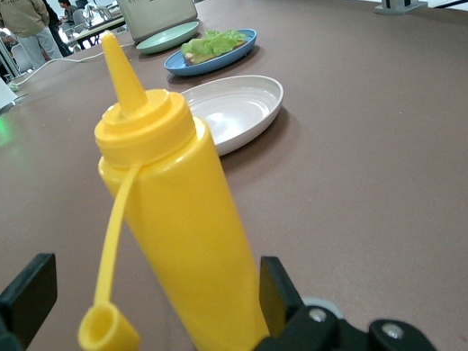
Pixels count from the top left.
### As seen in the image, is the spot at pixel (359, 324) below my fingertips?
Yes.

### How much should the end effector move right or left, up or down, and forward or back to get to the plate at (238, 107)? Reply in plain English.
Roughly 8.5 cm to the right, 6.3 cm up and 29.9 cm forward.

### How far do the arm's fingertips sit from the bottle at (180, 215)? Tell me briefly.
4.7 cm in a straight line.

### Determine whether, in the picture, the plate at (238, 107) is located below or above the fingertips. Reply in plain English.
In the picture, the plate at (238, 107) is above the fingertips.

